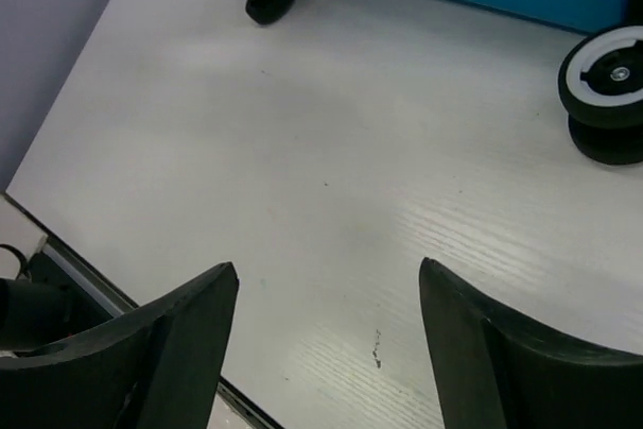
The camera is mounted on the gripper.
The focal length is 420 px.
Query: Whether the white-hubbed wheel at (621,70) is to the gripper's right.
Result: Yes.
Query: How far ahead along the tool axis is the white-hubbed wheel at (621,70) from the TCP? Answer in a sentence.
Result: Measured along the approach axis, the fingertips are short of the white-hubbed wheel at (621,70) by 0.101m.
